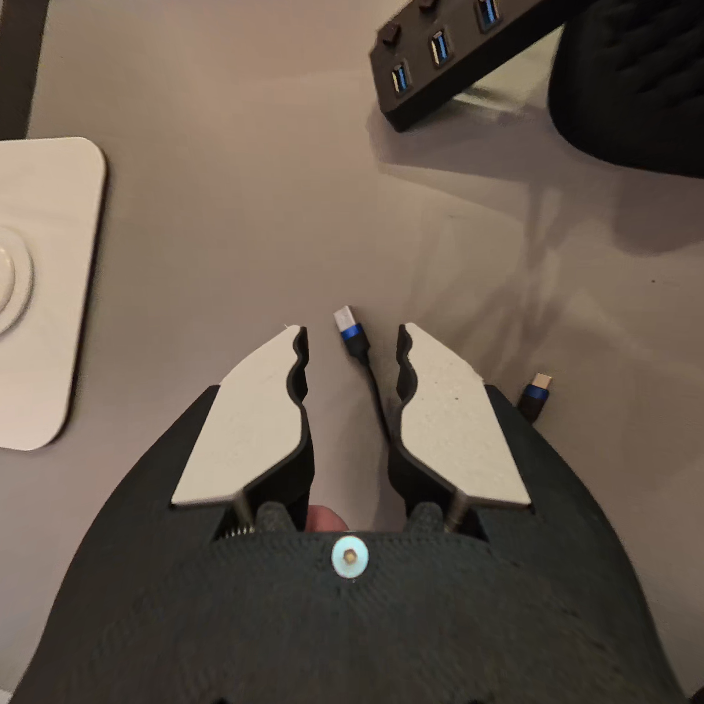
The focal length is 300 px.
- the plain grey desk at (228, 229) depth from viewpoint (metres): 0.197
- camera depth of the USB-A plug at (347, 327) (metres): 0.172
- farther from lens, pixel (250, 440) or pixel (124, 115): pixel (124, 115)
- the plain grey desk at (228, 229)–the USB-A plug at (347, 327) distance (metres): 0.107
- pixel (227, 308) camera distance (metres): 0.193
